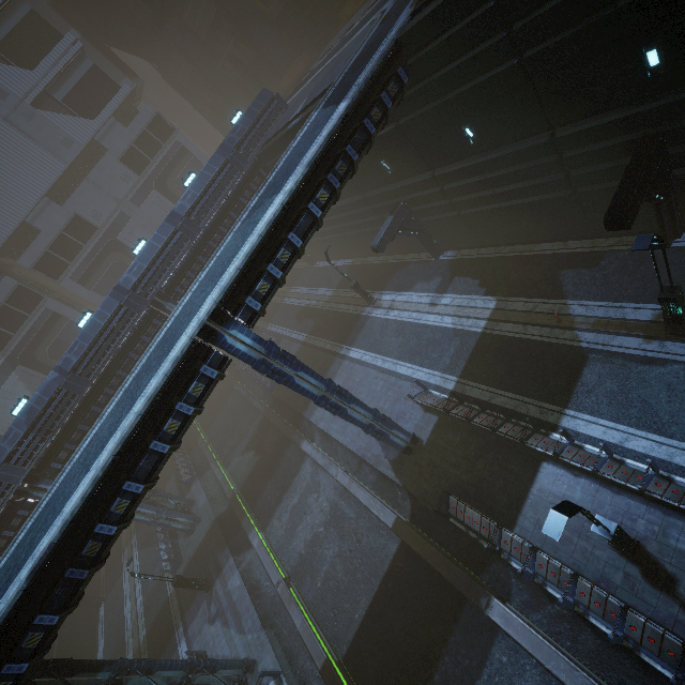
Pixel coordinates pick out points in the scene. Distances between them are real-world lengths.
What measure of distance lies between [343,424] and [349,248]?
55.9ft

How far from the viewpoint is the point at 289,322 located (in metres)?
35.1

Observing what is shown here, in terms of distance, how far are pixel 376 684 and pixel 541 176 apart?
22405 mm

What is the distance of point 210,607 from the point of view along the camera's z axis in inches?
843

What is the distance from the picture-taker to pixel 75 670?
1260 centimetres

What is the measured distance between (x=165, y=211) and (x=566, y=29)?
45.6m

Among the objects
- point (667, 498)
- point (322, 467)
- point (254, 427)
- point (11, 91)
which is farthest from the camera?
point (11, 91)

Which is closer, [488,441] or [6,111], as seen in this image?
[488,441]

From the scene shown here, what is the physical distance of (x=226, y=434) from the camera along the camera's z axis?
3434 centimetres

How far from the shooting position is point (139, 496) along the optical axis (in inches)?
423

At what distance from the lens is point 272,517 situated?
23.4 meters

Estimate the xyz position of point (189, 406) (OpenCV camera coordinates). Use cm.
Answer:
(-480, 201, 1079)

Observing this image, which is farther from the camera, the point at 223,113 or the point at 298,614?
the point at 223,113

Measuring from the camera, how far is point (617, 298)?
14273mm

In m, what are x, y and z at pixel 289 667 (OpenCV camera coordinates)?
(-2.50, 15.32, 16.16)

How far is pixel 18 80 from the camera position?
35.2 metres

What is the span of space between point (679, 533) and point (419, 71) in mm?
17884

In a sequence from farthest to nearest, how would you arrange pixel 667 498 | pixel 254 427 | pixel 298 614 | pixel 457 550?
pixel 254 427, pixel 298 614, pixel 457 550, pixel 667 498

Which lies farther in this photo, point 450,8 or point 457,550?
point 457,550

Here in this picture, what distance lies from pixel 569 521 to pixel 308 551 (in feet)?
46.0

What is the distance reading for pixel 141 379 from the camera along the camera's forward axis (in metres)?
11.6

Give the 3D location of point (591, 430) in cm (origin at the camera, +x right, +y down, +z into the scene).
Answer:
(908, 322, 1249)

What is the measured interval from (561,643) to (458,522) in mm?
4378
